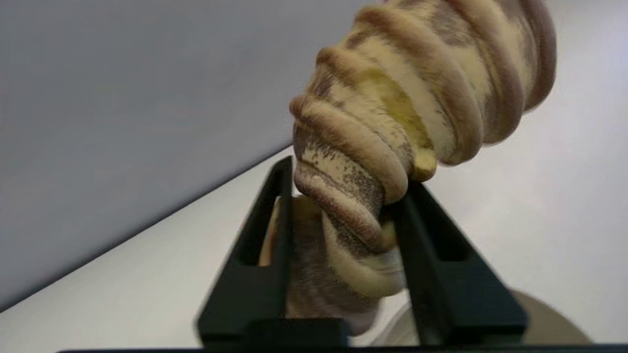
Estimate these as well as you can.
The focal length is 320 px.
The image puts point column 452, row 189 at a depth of 10.0 inches.
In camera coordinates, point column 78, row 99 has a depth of 5.9 inches.
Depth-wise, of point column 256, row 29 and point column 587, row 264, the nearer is point column 256, row 29.
